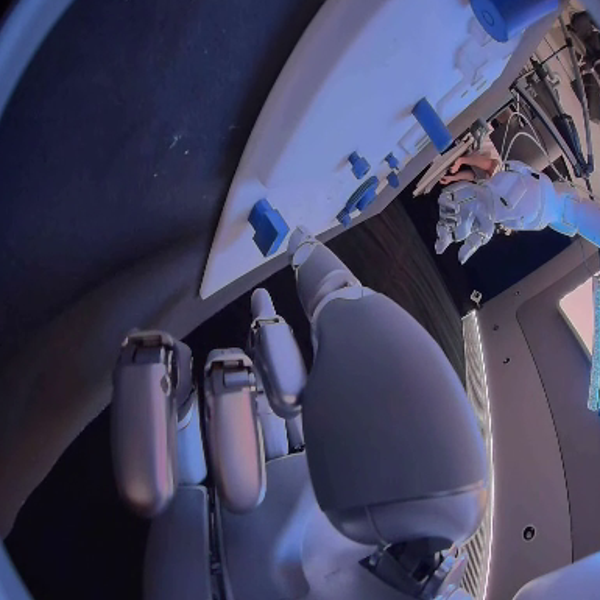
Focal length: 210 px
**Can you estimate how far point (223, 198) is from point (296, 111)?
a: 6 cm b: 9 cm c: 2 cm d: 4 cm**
a: 6 cm

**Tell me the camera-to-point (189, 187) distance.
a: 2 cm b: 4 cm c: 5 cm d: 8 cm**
d: 8 cm

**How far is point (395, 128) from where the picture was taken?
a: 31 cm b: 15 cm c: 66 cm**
b: 15 cm

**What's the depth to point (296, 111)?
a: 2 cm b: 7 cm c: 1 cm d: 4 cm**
b: 7 cm

